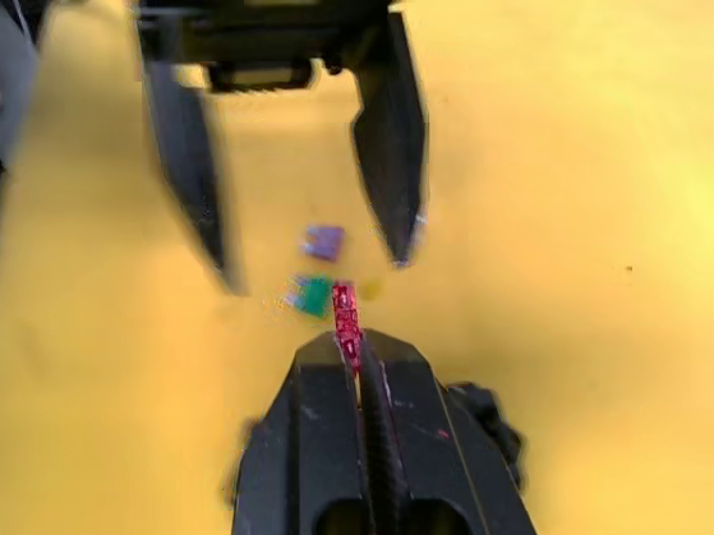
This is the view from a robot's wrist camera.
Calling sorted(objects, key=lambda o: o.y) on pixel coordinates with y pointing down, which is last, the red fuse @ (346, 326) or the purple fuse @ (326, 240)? the red fuse
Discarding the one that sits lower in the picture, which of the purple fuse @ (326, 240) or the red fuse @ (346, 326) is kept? the purple fuse
